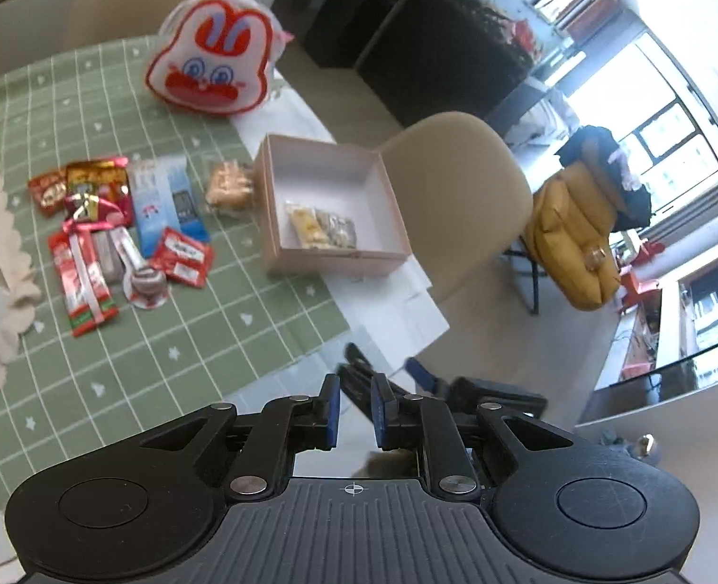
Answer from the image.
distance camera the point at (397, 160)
88.6 cm
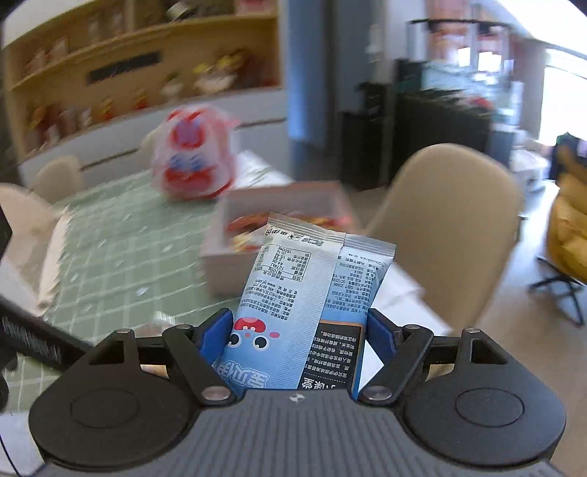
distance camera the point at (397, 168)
232.7 cm
